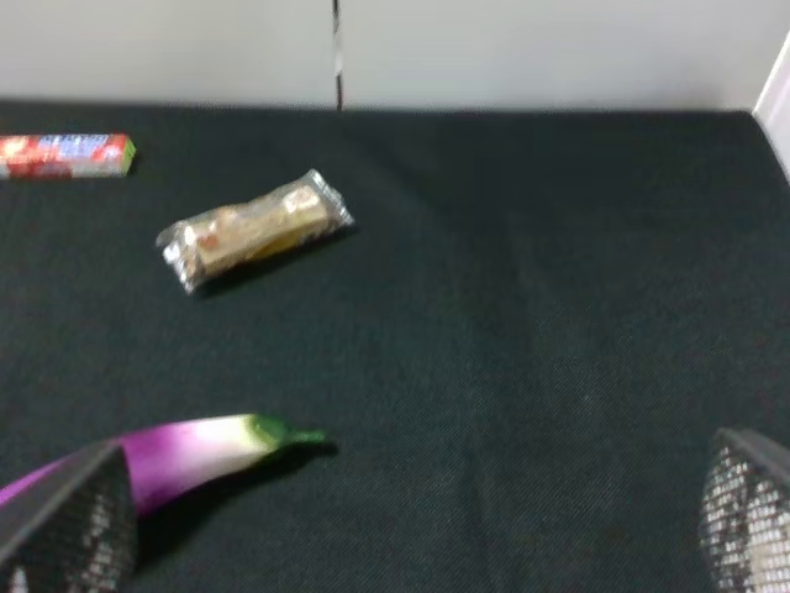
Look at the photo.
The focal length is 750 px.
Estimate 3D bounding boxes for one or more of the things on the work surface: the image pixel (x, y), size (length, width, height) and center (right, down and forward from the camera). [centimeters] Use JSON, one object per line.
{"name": "wrapped snack bar", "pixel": [200, 248], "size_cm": [12.7, 4.7, 3.1], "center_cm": [-9.6, -4.6, 52.6]}

